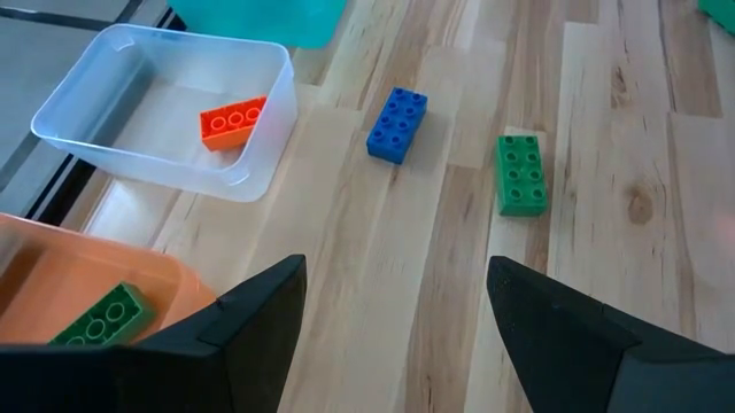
sensor-to-point (301,170) distance = 12.7 in
estimated depth of point (125,205) = 12.7 in
estimated depth of point (577,195) = 11.5 in
point (285,246) distance to camera = 11.6 in
point (378,312) depth = 10.5 in
real distance point (125,205) to point (378,312) = 9.4 in
